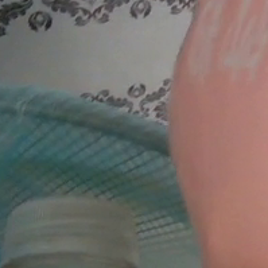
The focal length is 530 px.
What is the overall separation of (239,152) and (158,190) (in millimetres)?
89

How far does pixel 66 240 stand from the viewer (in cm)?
15.5

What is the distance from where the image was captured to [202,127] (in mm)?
76

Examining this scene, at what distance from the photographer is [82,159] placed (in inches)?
6.29

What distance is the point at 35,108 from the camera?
155 millimetres

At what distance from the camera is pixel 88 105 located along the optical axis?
15.5cm

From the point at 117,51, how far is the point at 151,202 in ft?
0.706

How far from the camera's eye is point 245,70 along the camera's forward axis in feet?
0.231

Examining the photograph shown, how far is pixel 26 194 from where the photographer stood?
0.552 feet

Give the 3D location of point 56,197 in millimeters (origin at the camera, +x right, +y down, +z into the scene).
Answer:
(-22, 19, 161)

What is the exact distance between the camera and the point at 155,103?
0.416 m

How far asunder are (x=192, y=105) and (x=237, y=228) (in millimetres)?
20

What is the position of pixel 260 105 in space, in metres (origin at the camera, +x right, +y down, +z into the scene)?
(0.017, -0.004, 0.068)

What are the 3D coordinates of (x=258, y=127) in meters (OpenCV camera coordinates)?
(0.016, -0.001, 0.068)

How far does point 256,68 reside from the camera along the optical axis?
6.9 cm

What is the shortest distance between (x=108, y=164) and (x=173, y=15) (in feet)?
0.688
